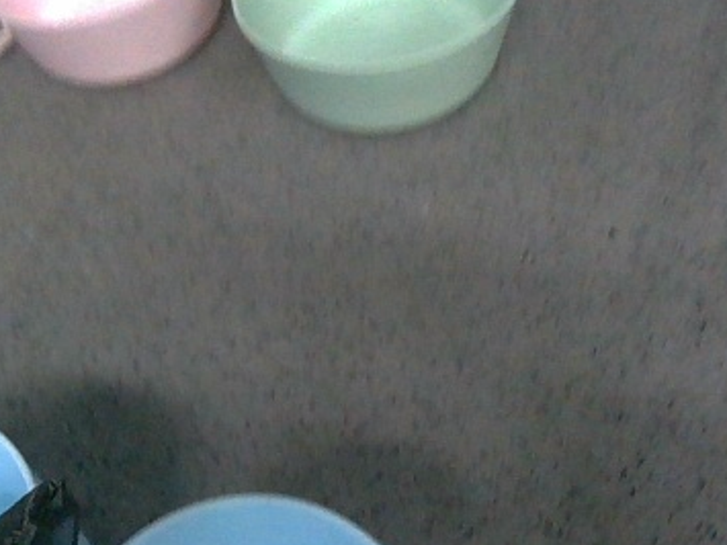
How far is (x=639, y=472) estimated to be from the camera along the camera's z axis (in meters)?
0.250

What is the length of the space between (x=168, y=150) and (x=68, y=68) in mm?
66

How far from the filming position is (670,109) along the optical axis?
337 mm

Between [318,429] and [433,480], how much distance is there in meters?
0.041

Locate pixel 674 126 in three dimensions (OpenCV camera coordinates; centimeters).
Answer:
(12.2, -5.7, 33.2)

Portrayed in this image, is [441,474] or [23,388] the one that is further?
[23,388]

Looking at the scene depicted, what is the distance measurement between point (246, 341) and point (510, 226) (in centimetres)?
10.7

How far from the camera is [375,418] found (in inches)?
10.59

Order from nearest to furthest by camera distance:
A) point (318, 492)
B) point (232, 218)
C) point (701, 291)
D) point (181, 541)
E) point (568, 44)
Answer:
point (181, 541) < point (318, 492) < point (701, 291) < point (232, 218) < point (568, 44)

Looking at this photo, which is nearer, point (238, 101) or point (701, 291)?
point (701, 291)

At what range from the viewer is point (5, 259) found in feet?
1.069

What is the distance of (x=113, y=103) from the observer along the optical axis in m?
0.376

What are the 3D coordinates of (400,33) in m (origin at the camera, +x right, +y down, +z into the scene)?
(0.016, -0.108, 0.377)

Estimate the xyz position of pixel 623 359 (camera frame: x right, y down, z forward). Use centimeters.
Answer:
(8.6, 2.9, 27.3)

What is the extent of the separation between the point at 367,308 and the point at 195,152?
0.371 ft

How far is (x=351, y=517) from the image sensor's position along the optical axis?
0.818 ft

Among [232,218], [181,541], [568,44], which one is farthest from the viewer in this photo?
[568,44]

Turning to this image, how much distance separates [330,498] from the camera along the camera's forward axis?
0.832ft

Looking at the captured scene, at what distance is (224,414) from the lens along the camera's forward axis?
275 millimetres

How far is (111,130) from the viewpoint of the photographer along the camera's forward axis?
1.201ft

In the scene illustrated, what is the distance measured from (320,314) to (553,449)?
9.4 cm

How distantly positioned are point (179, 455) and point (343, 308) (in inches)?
3.06

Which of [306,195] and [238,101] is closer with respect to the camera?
[306,195]
